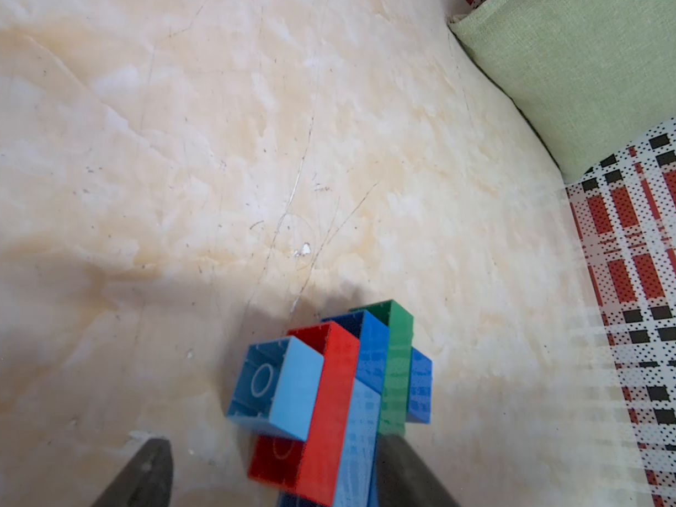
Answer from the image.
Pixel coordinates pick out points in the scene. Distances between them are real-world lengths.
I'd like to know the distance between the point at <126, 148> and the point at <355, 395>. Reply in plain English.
The vector from the point at <126, 148> to the point at <355, 395> has a length of 140 mm.

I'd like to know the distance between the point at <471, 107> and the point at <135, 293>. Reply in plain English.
The vector from the point at <471, 107> to the point at <135, 293> has a length of 452 mm.

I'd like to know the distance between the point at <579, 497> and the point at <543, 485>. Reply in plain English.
The vector from the point at <579, 497> to the point at <543, 485> has a length of 80 mm.

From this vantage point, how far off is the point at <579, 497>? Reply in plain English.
From the lens, the point at <579, 497> is about 398 mm away.

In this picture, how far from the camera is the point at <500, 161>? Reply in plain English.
The z-distance from the camera to the point at <500, 161> is 499 mm.

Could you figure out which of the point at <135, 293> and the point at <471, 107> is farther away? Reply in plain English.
Of the point at <135, 293> and the point at <471, 107>, the camera is farther from the point at <471, 107>.

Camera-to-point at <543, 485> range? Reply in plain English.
Seen from the camera, the point at <543, 485> lies at a depth of 349 mm.

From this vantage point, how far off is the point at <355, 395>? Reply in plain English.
The depth at the point at <355, 395> is 167 mm.

